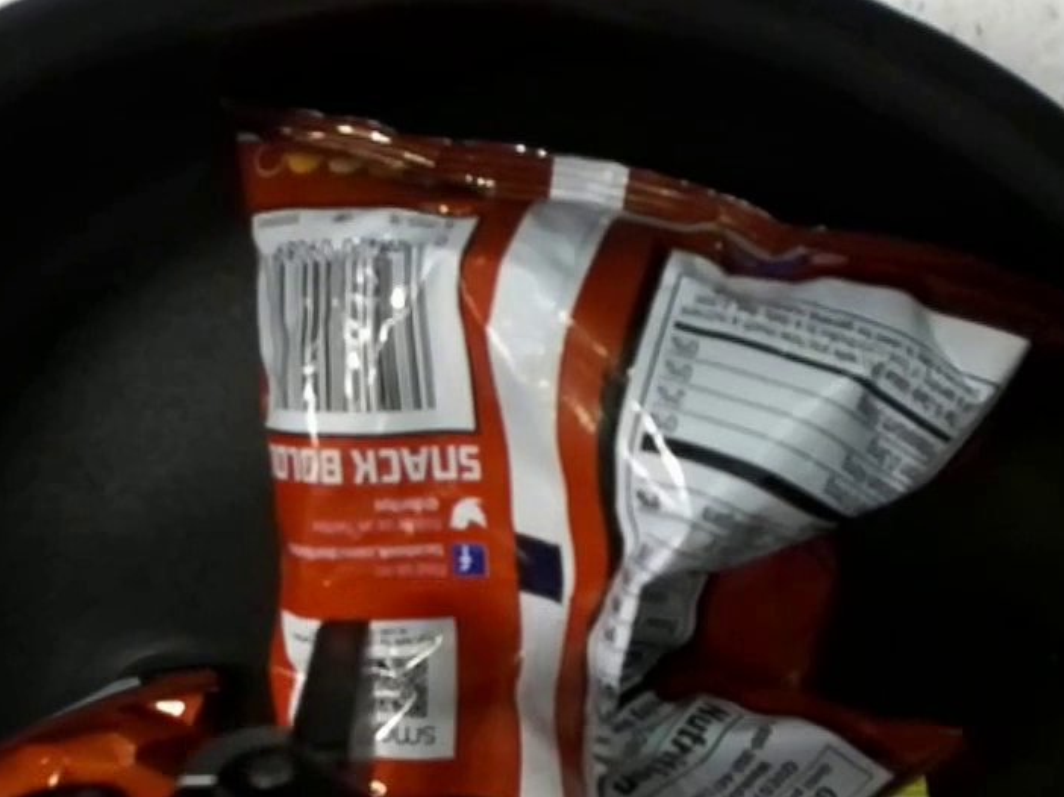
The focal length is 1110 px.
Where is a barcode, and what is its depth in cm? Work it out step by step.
Pixel: (349, 326)
Opposite edges: (345, 243), (350, 414)
Span in the image = √((350 - 345)² + (414 - 243)²) = 171 px
True span ≈ 2.5 cm
Distance = focal length × true span / span in the image = 1110 × 2.5 / 171 = 16.2 cm
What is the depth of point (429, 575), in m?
0.172
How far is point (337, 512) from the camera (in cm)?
17.4
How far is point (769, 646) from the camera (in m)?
0.183
